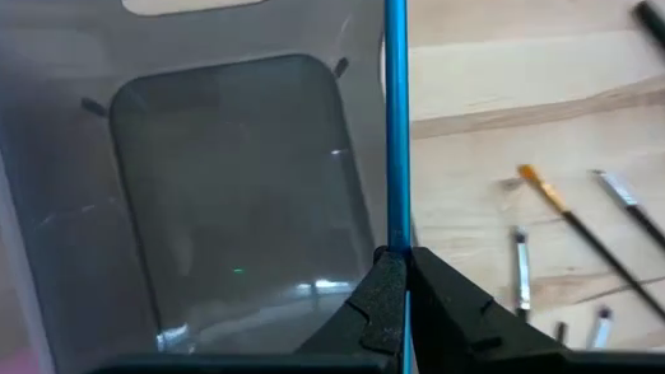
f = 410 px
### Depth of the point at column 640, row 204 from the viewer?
26.6 centimeters, roughly.

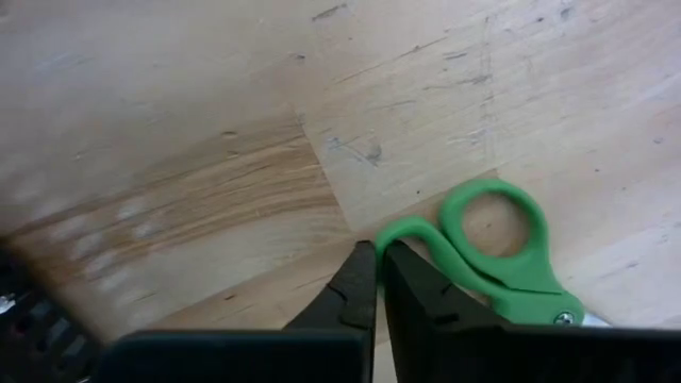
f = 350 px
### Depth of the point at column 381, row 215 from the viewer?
10.2 centimeters, roughly.

